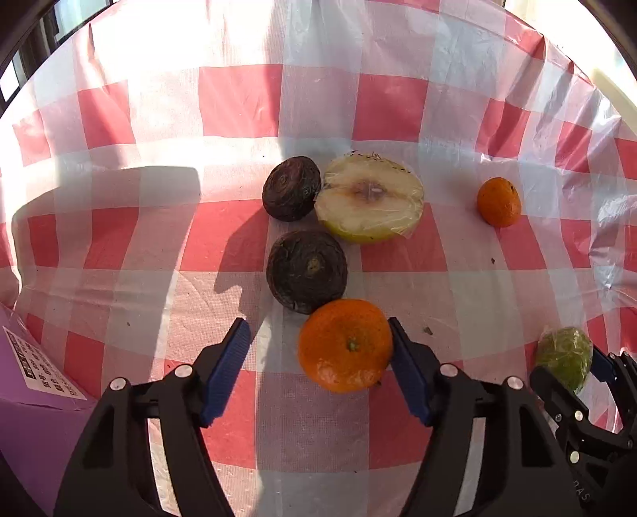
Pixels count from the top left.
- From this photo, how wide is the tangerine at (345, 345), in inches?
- ~1.5 inches
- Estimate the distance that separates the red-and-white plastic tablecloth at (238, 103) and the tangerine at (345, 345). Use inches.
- ~6.1 inches
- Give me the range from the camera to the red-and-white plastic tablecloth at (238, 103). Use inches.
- ~5.1 inches
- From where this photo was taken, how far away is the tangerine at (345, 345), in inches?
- ~3.5 inches
